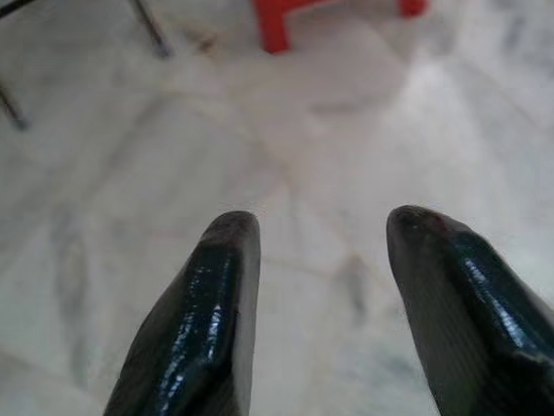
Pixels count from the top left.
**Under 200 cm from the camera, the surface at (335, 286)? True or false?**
True.

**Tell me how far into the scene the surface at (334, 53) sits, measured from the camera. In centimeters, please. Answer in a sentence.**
In camera coordinates, the surface at (334, 53) has a depth of 86.1 cm.

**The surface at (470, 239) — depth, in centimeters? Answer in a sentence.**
In camera coordinates, the surface at (470, 239) has a depth of 7.0 cm.

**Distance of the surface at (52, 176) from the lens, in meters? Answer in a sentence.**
Looking through the camera, the surface at (52, 176) is about 0.976 m away.

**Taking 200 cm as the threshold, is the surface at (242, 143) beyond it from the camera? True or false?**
False.

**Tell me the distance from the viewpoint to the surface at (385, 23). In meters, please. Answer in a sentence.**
The surface at (385, 23) has a depth from the camera of 0.851 m.

